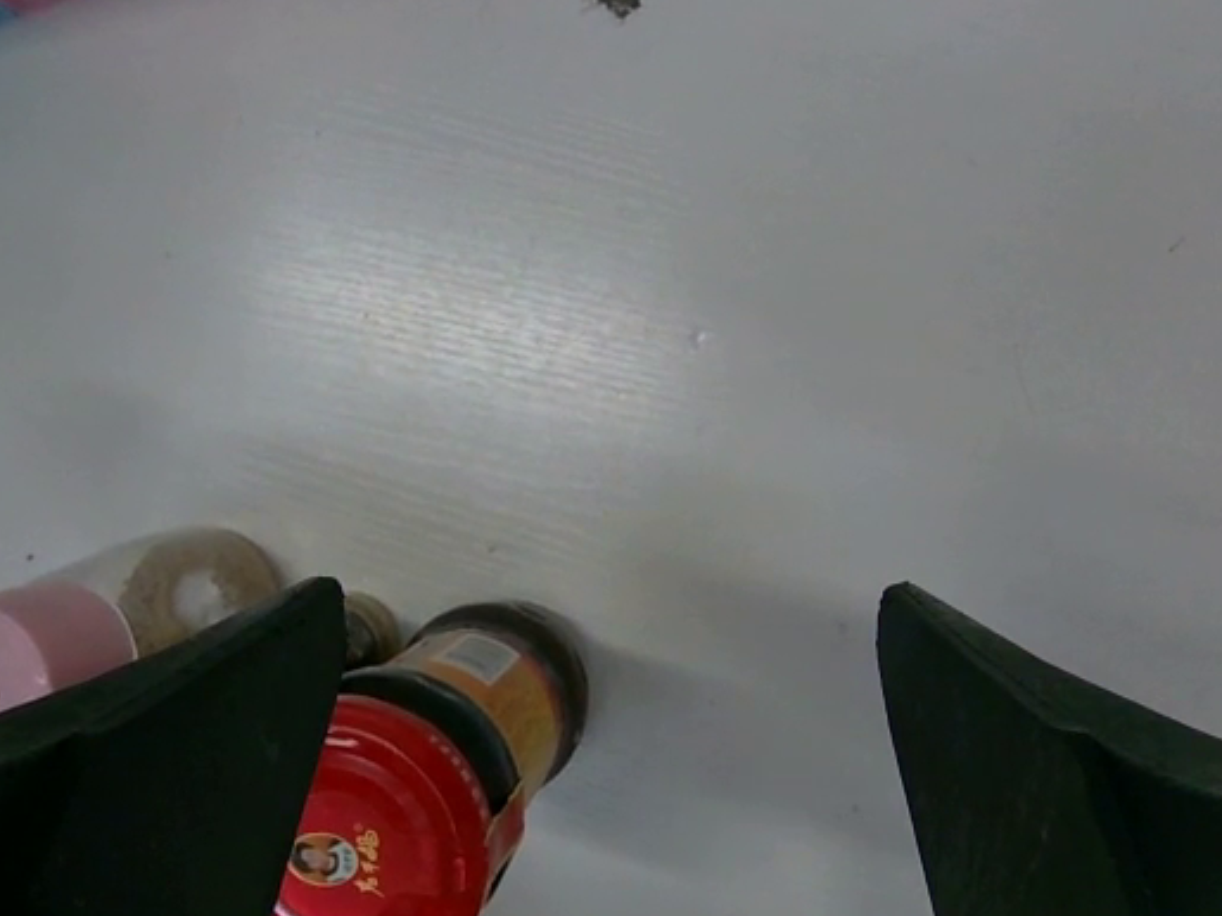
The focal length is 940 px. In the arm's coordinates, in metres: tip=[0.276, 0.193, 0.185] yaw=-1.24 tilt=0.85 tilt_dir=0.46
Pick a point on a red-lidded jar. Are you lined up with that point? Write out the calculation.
Red-lidded jar: pixel (444, 739)
Going straight down, the gripper lands at: (704, 528)
Gap right in the picture ~ -0.044 m
Gap up in the picture ~ -0.037 m
Picture right, in the arm's axes = (cos(yaw), sin(yaw)) = (cos(-1.24), sin(-1.24)) = (0.325, -0.946)
Picture up, in the arm's axes = (-sin(yaw), cos(yaw)) = (0.946, 0.325)
Move = gap right * picture right + gap up * picture up = -0.044 * (0.325, -0.946) + (-0.037) * (0.946, 0.325) = (-0.049, 0.030) m
Target = tip + move = (0.276, 0.193) + (-0.049, 0.030) = (0.227, 0.223) m
Distance to move = sqrt((-0.049)**2 + 0.030**2) = 0.057 m
Lined up (within 0.02 m)? 0.057 >= 0.02, so no
